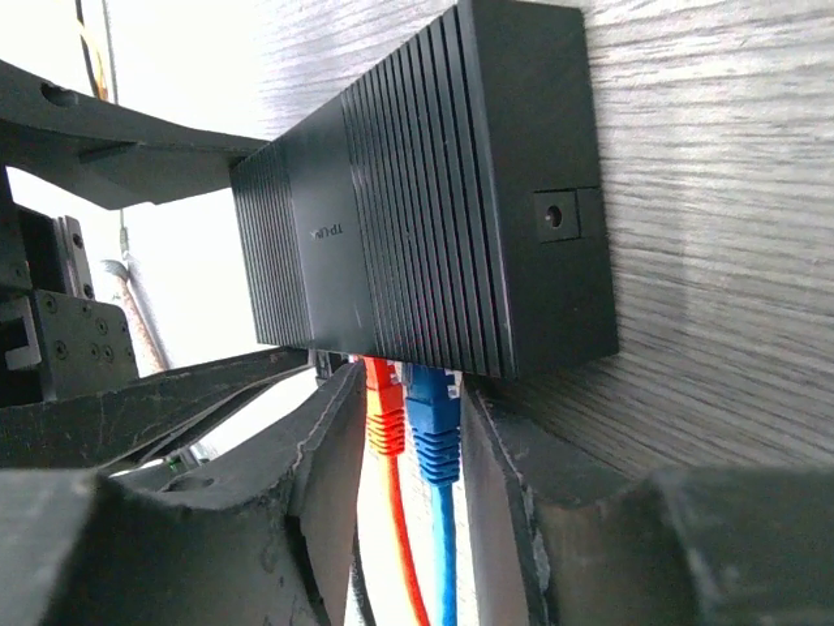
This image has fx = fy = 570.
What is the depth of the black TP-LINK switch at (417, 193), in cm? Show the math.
Physical size ≈ 6.4 cm
Opposite edges: (402, 46), (436, 365)
Size in the image = √((436 − 402)² + (365 − 46)²) = 321 px
Depth = focal length × physical size / size in the image = 570 × 6.4 / 321 = 11.4 cm
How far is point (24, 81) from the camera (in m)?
0.153
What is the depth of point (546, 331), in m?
0.102
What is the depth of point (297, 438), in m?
0.094
